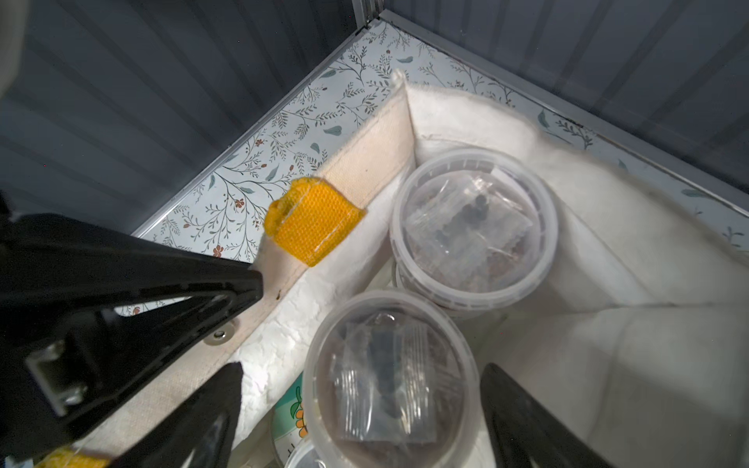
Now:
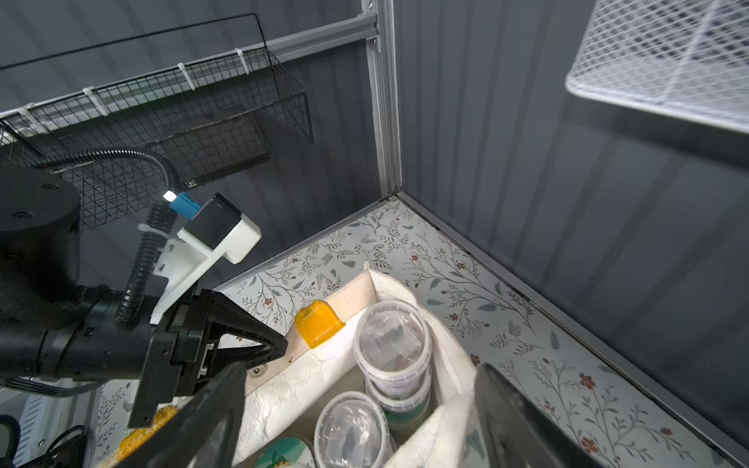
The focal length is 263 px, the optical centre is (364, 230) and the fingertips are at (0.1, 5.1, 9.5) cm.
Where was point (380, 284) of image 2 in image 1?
[427, 120]
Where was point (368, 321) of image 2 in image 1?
[412, 200]
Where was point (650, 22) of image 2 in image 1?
out of view
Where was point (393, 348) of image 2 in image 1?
[476, 242]
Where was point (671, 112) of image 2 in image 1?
out of view
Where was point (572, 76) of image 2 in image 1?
out of view
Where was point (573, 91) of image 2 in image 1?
out of view
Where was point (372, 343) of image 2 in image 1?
[430, 240]
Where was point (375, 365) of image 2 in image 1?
[448, 282]
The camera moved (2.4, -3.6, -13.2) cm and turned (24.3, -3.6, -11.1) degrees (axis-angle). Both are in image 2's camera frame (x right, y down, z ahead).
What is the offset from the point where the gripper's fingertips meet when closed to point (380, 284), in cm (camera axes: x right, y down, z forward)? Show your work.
Same point in image 1: (427, 120)
Lens distortion: small
Without the rotation = (427, 120) rotated by (-24.3, 3.6, 11.1) degrees = (448, 251)
Shift in x = 448 - 380 = 68 px
Pixels from centre = 448 - 364 = 84 px
Depth = (focal length * move right - pixels from centre * move ahead) / shift = (263 * 2.4 - 84 * (-13.2)) / 68 = (631.2 - (-1108.8)) / 68 = 1740 / 68 = 25.6 cm
Right of the camera ~ 1.5 cm
Down from the camera ~ 4.9 cm
From the fingertips = (right, down, depth) - fingertips = (1.5, 4.9, 25.6) - (0.1, 5.1, 9.5) = (1.4, -0.2, 16.1) cm
Would closing now pinch that exact spot? no
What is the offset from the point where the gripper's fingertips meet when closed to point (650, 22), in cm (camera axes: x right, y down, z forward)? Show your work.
Same point in image 1: out of view, so can't triangulate
Estimated depth ~ 16.9 cm
Right of the camera ~ 18.5 cm
Down from the camera ~ -12.5 cm
From the fingertips = (right, down, depth) - fingertips = (18.5, -12.5, 16.9) - (0.1, 5.1, 9.5) = (18.4, -17.6, 7.4) cm
Would closing now pinch that exact spot? no
